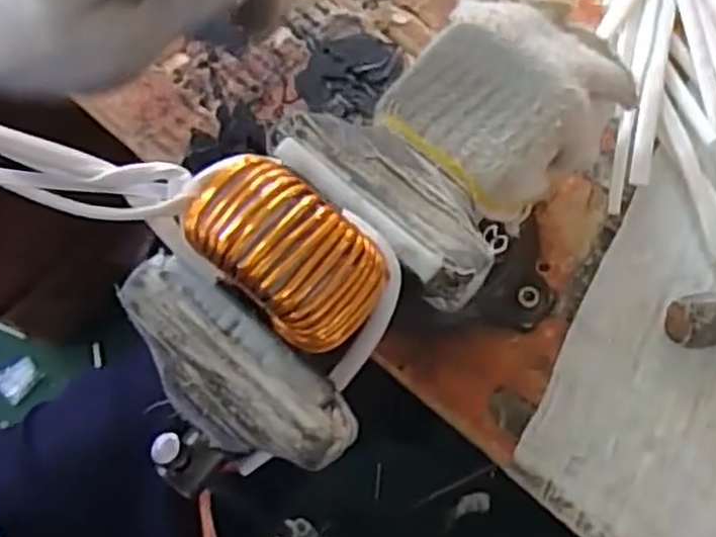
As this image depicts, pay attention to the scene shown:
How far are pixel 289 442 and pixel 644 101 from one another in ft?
0.931

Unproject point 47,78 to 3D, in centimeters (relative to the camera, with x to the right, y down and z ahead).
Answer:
(-13.5, -8.3, 35.7)

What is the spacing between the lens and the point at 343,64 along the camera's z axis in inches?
19.40

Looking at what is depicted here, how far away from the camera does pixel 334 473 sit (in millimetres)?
1195

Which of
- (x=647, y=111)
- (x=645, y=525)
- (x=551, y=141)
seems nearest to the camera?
(x=551, y=141)

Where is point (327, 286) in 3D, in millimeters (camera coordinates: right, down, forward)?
(-10, 6, 276)

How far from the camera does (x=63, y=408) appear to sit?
56.6 centimetres

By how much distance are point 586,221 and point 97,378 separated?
0.353 meters

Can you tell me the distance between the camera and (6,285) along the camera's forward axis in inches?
41.20

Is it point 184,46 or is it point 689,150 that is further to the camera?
point 184,46

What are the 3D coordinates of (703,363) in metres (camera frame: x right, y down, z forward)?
(0.184, 0.051, 0.414)

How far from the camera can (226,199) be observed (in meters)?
0.280

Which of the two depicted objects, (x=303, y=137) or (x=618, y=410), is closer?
(x=303, y=137)

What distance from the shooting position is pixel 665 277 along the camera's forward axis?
0.431m

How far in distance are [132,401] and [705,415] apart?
378mm

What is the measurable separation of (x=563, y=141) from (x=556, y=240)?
0.350ft

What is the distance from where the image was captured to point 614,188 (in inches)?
17.58

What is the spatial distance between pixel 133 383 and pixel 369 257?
0.344 metres

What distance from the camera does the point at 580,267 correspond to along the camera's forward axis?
439 millimetres

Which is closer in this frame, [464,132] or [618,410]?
[464,132]

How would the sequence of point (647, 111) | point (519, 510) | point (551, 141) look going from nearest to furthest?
point (551, 141) → point (647, 111) → point (519, 510)

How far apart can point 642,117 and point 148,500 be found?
1.327 feet

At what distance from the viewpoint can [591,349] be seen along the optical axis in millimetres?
417
